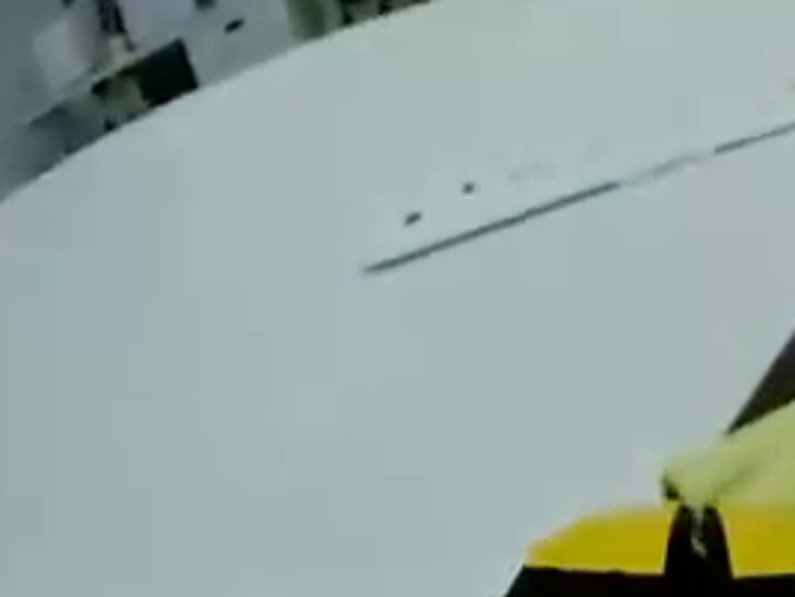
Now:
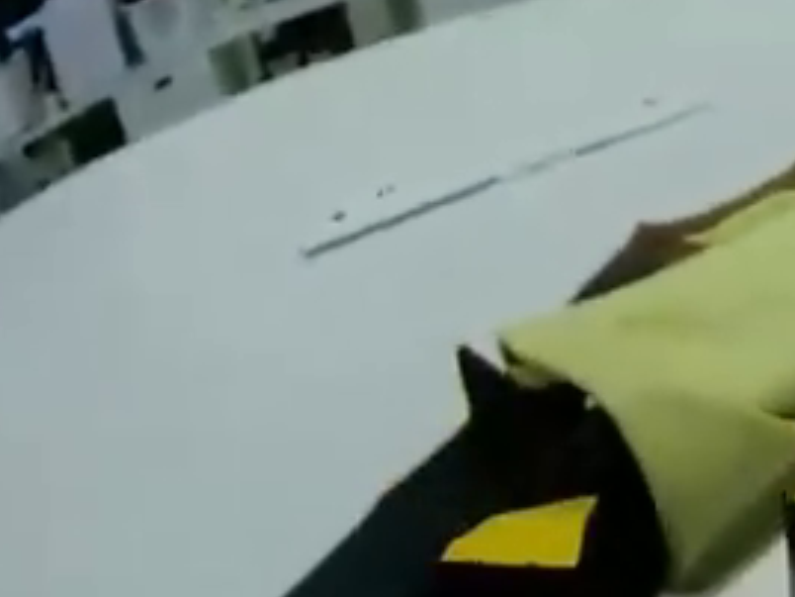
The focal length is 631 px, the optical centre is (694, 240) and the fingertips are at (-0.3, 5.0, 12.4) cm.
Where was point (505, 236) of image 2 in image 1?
[632, 254]
